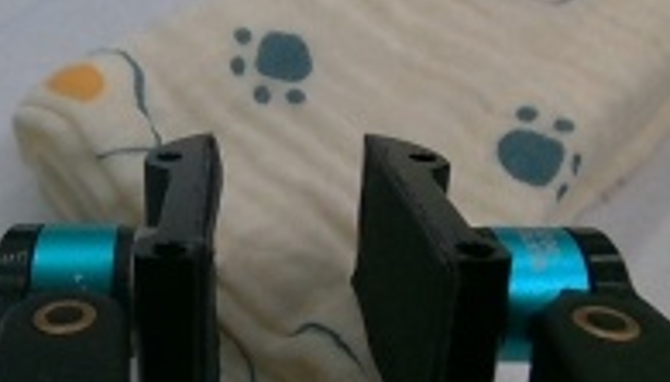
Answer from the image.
1. what is distance of the point at <657, 153> to the camera
Measure in millimeters. Roughly is fine. Just the number.
166
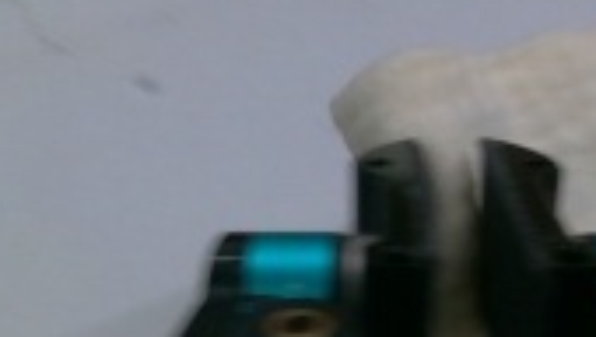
2. what is distance of the point at <303, 78> to the camera
Measure in millimeters. Roughly is fine. Just the number.
248
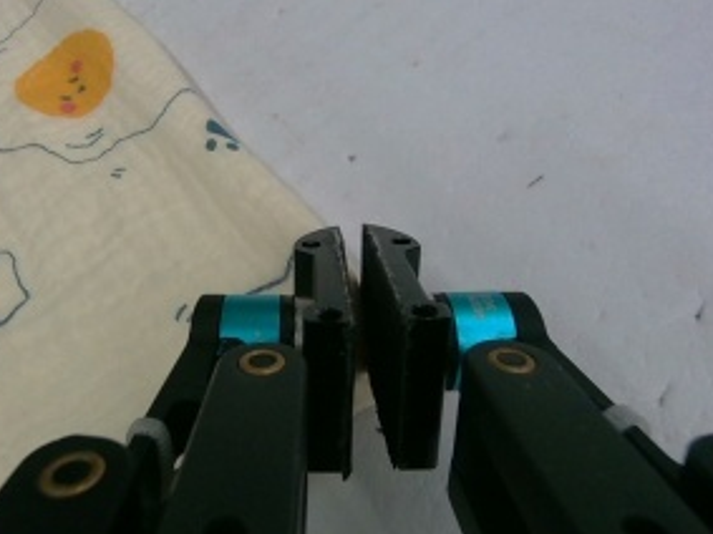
3. what is distance of the point at <280, 396> to the camera
Measure in millimeters. Roughly is fine. Just the number.
63
